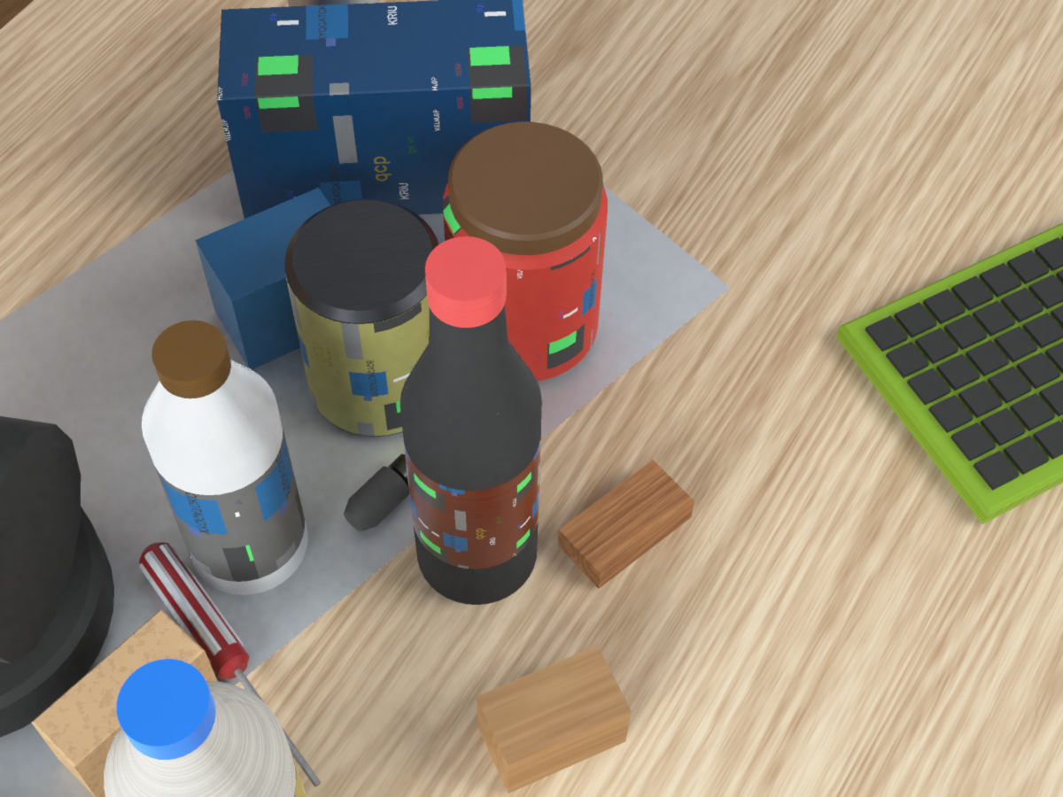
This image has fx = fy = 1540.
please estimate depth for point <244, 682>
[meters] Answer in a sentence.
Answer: I'd say 0.716 m.
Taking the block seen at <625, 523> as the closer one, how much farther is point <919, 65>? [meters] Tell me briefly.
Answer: Around 0.192 m, I think.
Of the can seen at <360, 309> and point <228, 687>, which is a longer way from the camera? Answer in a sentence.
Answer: It's the can seen at <360, 309>.
